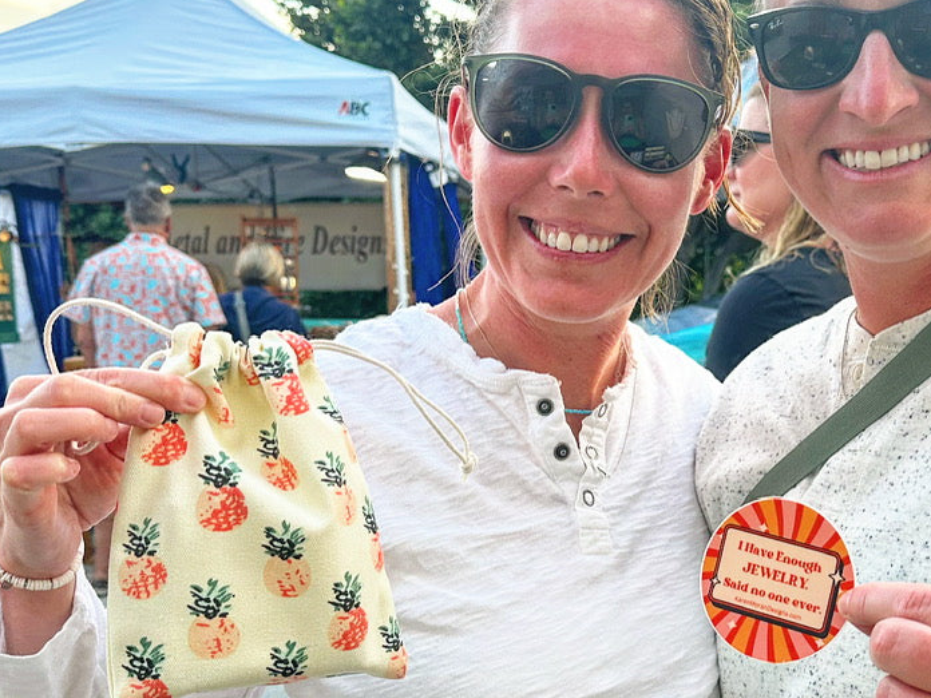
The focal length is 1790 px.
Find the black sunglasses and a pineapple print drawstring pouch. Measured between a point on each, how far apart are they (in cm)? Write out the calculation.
Black sunglasses: pixel (906, 28), depth ≈ 86.7 cm
Pineapple print drawstring pouch: pixel (246, 530), depth ≈ 83.4 cm
Gap across the image ≈ 39.6 cm
Depth gap = 86.7 − 83.4 = 3.3 cm
Total distance = √(gap across the image² + depth gap²) = √(39.6² + 3.3²) = 39.7 cm
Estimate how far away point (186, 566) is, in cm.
82.6
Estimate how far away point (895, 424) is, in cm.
87.6
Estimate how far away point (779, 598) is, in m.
0.84
